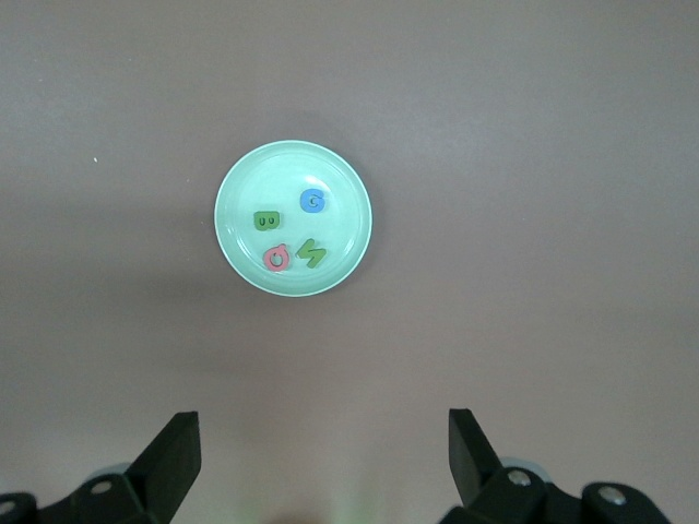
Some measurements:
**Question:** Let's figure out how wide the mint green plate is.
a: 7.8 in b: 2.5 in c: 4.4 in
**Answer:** a

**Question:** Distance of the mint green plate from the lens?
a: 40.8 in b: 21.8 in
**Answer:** b

